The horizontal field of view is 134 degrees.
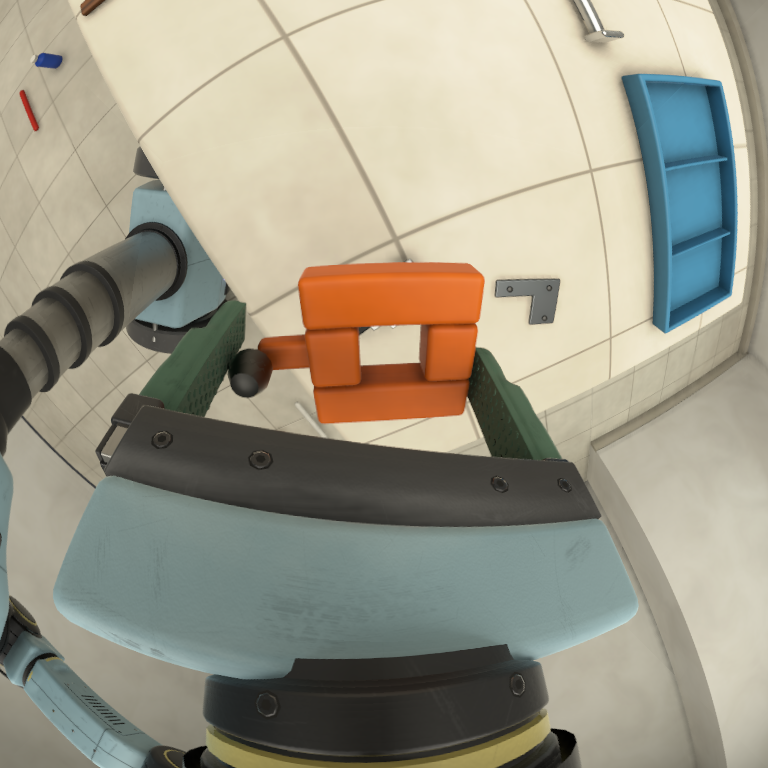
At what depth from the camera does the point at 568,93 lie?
170 mm

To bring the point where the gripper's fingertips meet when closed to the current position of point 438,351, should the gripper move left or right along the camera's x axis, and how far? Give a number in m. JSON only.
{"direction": "right", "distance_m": 0.034}

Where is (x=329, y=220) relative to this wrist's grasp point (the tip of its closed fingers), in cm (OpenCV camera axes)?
(-3.2, -11.0, 8.6)

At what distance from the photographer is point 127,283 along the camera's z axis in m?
0.430

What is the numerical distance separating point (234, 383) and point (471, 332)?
0.319ft

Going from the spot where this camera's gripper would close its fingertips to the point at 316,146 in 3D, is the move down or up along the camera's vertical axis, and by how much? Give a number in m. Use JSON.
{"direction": "up", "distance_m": 0.160}

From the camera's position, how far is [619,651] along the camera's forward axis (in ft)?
3.609

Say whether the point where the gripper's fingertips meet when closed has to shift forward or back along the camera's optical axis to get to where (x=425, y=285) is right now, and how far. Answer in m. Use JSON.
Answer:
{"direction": "back", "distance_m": 0.033}

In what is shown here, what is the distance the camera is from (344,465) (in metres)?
0.062

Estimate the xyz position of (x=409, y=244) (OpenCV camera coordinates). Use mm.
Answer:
(21, -116, 255)

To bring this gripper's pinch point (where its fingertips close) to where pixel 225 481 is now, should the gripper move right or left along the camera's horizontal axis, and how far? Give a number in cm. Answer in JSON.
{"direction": "left", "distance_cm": 1.7}

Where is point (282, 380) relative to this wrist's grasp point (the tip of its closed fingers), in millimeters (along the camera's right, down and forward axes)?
(-399, 6, 1132)

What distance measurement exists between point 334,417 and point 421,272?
0.251 ft

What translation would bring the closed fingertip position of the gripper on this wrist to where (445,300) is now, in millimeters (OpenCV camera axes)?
(35, -12, -29)

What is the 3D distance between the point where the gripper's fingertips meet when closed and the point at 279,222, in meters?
0.155

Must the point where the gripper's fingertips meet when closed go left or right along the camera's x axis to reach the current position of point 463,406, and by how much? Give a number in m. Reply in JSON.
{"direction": "right", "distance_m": 0.049}

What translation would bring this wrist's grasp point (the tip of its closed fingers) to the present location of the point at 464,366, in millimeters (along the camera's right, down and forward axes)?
(46, 12, -10)

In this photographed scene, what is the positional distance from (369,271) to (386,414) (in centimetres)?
6.7

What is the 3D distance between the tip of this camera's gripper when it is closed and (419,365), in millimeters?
31

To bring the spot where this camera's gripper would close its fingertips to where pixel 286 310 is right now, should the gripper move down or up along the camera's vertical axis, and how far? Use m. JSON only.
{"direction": "up", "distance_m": 0.046}
